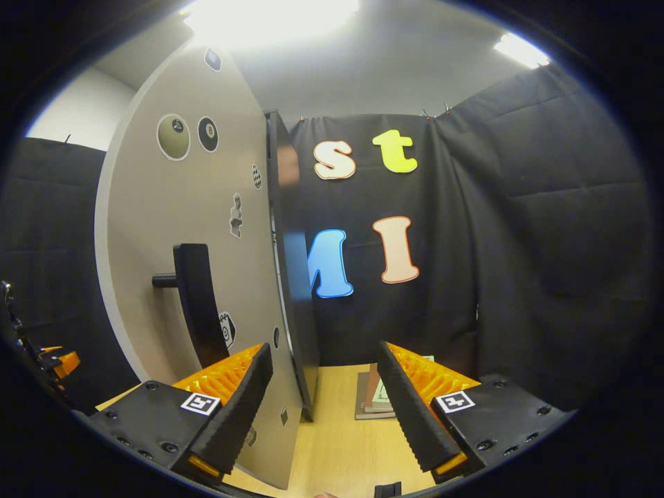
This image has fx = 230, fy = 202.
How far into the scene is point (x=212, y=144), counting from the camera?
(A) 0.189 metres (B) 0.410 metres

A

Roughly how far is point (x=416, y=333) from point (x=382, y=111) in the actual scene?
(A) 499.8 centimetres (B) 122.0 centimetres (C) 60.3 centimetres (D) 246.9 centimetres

B

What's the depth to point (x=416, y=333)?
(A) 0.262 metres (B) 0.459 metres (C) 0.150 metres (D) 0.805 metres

D

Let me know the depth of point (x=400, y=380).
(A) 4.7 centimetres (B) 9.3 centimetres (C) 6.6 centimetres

B

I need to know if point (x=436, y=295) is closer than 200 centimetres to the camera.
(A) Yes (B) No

A

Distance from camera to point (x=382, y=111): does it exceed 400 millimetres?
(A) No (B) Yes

B

